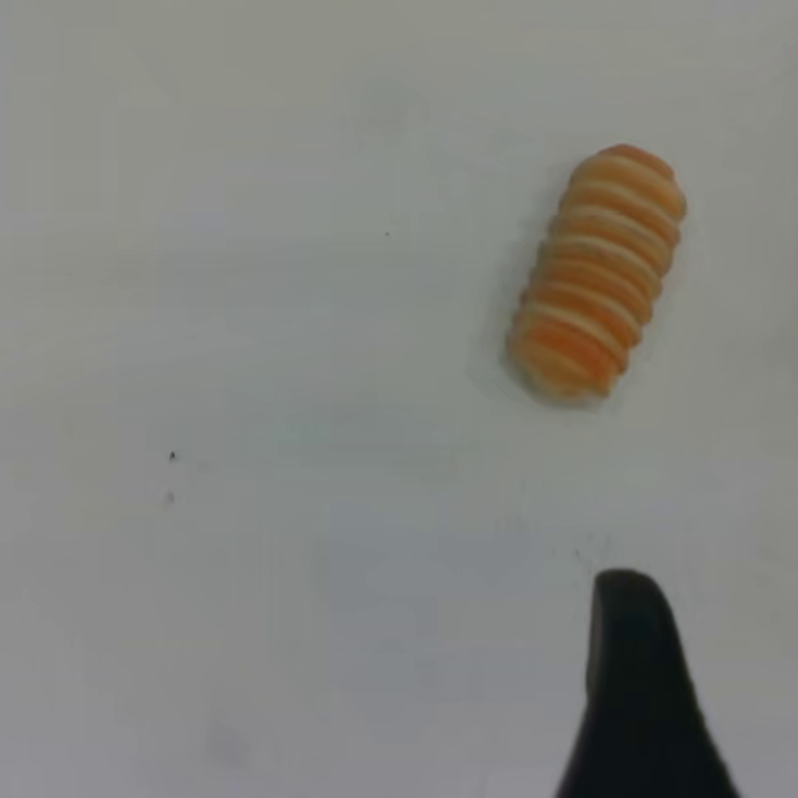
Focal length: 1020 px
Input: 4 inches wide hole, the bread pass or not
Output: Yes.
